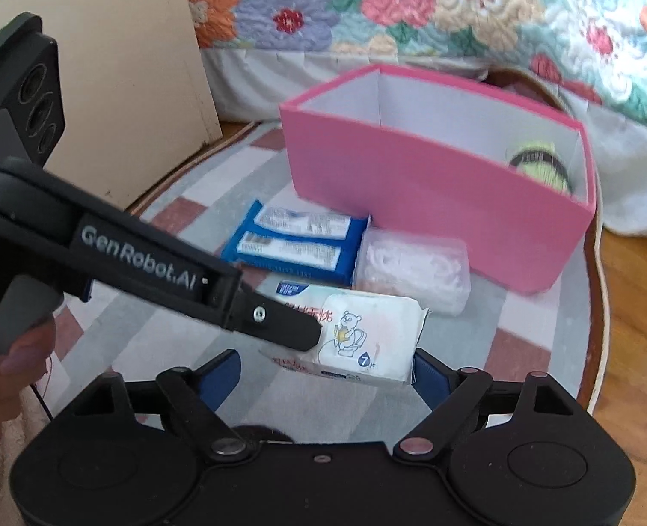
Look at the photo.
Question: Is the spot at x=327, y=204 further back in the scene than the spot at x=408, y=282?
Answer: yes

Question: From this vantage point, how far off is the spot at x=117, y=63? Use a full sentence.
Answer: The spot at x=117, y=63 lies at roughly 0.29 m from the camera.

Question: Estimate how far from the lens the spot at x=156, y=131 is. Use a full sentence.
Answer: The spot at x=156, y=131 sits 0.39 m from the camera.

